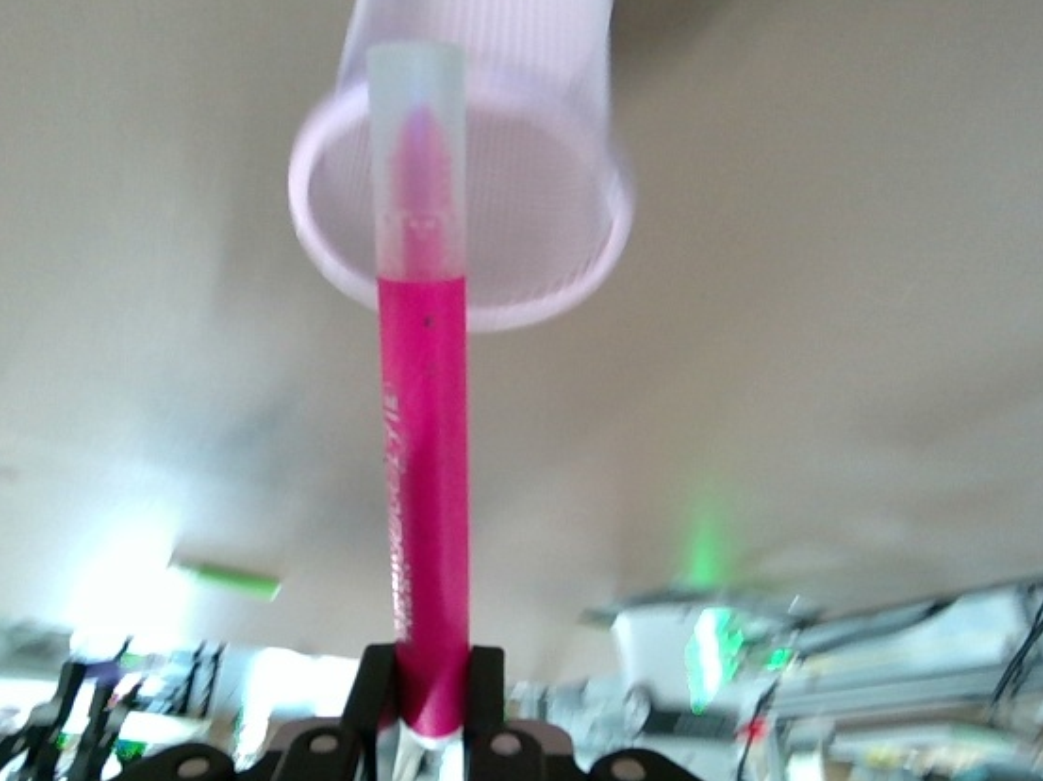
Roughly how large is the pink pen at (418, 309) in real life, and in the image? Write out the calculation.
Actual size ≈ 12.5 cm
Endpoints: (415, 44), (423, 738)
Size in pixels = √((423 - 415)² + (738 - 44)²) = 694 px
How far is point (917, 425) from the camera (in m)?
0.455
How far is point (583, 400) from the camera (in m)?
0.460
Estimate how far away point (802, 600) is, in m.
0.802
